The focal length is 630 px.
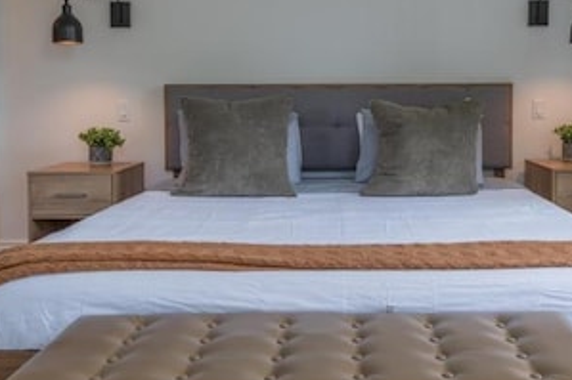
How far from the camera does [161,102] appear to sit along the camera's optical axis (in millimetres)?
3924

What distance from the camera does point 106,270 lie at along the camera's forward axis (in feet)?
6.25

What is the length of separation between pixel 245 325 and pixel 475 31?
8.80ft

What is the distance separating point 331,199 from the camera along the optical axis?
2989 millimetres

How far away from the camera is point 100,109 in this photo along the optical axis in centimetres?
397

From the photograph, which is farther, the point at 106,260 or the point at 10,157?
the point at 10,157

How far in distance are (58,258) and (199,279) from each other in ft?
1.39

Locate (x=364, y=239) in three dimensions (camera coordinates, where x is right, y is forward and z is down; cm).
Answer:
(28, 221, 17)

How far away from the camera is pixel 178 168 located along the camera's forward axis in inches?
151

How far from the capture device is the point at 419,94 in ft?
11.7

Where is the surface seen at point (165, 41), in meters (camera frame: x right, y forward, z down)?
(-0.74, 3.86, -0.93)

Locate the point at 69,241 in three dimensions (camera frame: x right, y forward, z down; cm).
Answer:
(-70, 218, 16)

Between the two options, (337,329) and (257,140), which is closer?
(337,329)

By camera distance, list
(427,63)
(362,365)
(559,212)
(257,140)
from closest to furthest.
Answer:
(362,365), (559,212), (257,140), (427,63)

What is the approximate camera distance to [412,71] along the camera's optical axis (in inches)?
147

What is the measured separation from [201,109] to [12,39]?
156 centimetres

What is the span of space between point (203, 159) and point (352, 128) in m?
0.95

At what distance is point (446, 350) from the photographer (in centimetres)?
152

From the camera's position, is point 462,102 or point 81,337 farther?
point 462,102

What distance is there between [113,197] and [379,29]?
5.96 feet

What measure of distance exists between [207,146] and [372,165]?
0.86 meters

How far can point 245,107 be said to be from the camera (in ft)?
10.5

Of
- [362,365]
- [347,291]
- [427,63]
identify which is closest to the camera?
[362,365]
